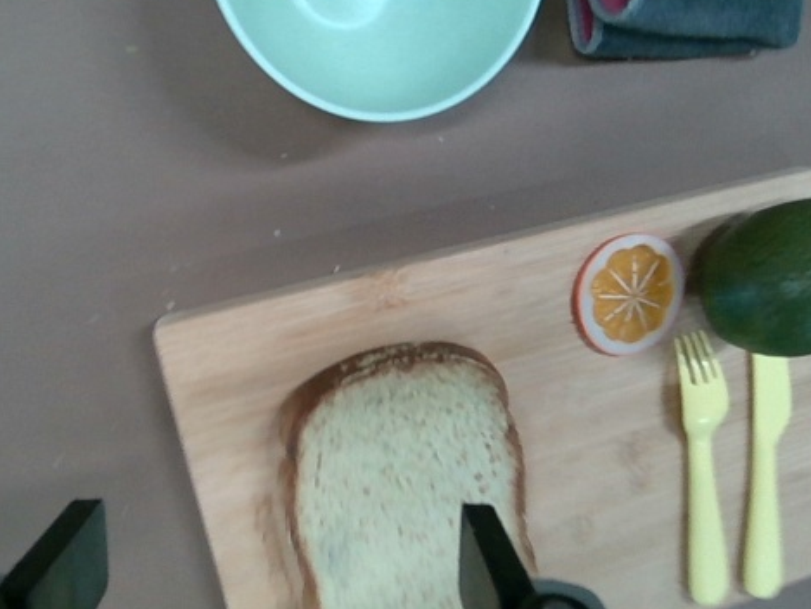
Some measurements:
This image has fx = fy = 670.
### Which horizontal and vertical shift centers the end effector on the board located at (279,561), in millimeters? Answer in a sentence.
To line the gripper up with the board located at (279,561), it should move 13 millimetres left and 86 millimetres down.

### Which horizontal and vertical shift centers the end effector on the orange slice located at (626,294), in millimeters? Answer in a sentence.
To line the gripper up with the orange slice located at (626,294), it should move 150 millimetres right and 36 millimetres up.

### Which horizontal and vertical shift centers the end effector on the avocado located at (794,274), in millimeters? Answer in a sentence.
To line the gripper up with the avocado located at (794,274), it should move 201 millimetres right and 50 millimetres up.

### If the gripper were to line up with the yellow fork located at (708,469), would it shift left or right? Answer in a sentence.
Relative to my fingers, the yellow fork located at (708,469) is on my right.

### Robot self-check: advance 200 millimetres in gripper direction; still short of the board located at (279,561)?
No

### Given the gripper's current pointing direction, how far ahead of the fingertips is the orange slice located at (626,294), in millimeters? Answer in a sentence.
Only counting the approach direction, the orange slice located at (626,294) is forward of the fingertip plane by 153 millimetres.

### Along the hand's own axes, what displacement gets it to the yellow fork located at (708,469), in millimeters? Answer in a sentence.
The hand-frame displacement from the fingertips to the yellow fork located at (708,469) is 208 millimetres right, 59 millimetres down and 174 millimetres forward.

